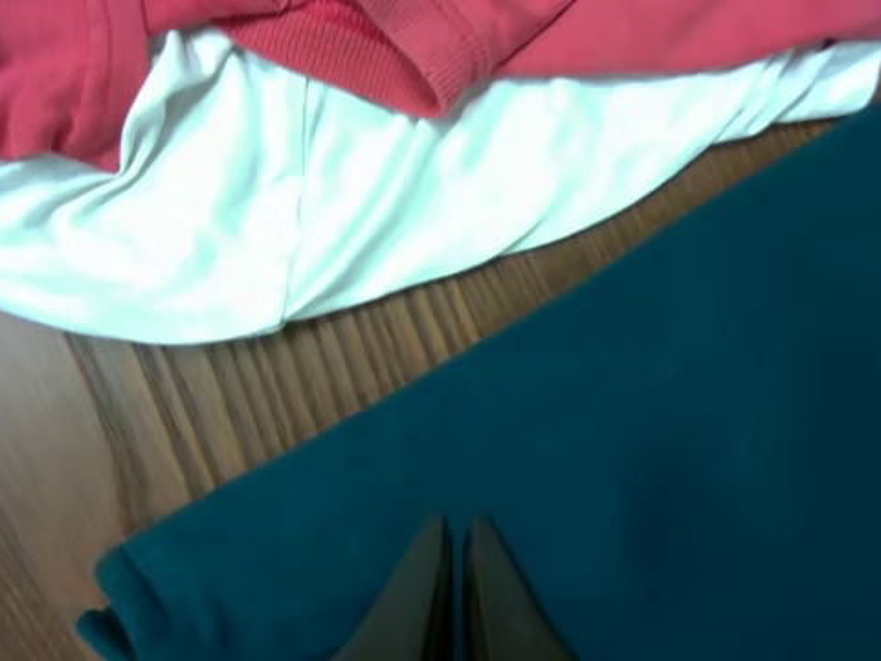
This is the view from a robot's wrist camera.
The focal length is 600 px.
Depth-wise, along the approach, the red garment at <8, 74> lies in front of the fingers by 4 in.
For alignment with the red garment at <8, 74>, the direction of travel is left.
